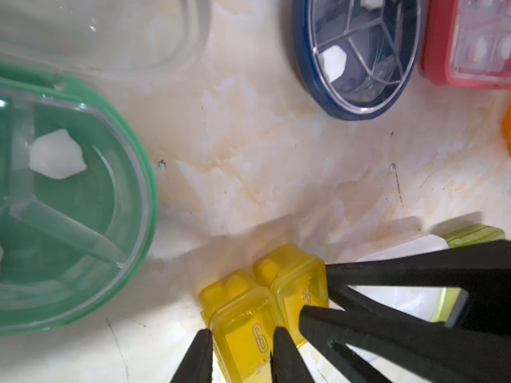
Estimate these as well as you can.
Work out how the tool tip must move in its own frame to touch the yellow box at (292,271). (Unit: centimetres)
For the jaws to reach the yellow box at (292,271), they need to travel 2.4 centimeters right, 1.4 centimeters up and 2.5 centimeters forward.

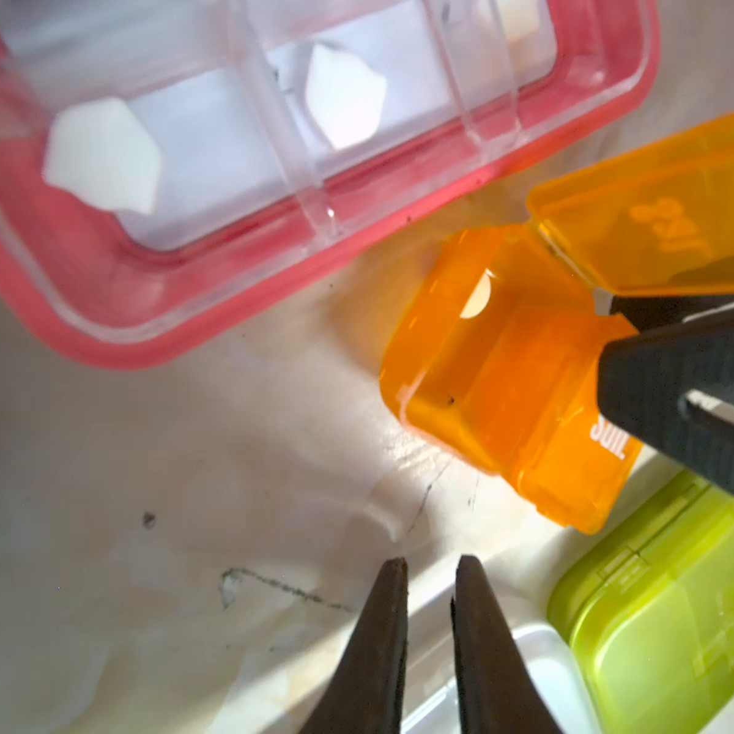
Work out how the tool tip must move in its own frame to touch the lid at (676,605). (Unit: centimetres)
For the jaws to reach the lid at (676,605), they need to travel 7.1 centimeters right, 2.2 centimeters down and 1.1 centimeters forward.

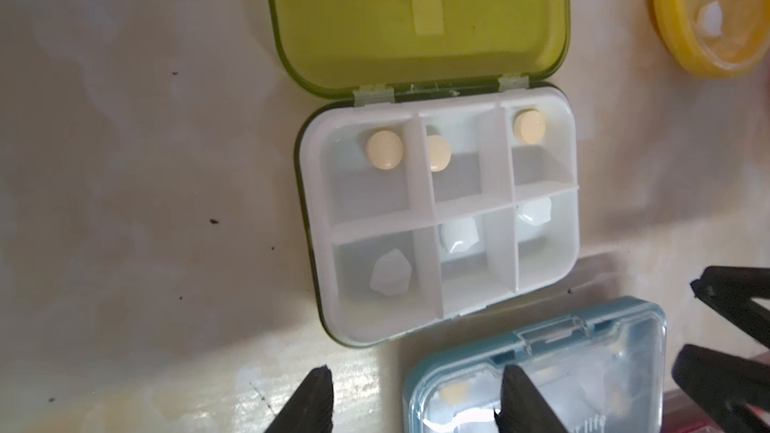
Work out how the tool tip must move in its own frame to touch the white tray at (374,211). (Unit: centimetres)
For the jaws to reach the white tray at (374,211), they need to travel 1.1 centimeters left, 3.1 centimeters up and 3.8 centimeters forward.

